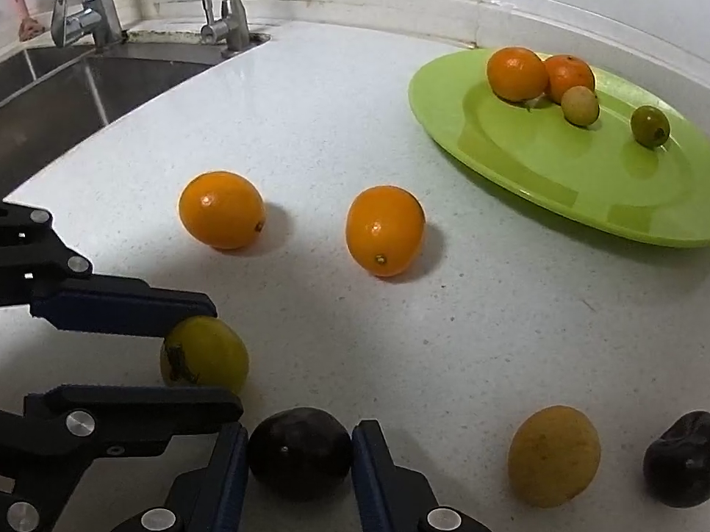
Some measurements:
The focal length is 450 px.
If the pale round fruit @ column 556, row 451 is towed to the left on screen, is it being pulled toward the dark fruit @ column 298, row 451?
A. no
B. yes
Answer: B.
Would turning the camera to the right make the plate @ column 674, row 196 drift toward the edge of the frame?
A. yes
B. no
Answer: B.
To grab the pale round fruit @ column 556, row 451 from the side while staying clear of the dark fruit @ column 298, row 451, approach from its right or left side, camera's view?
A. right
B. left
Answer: A.
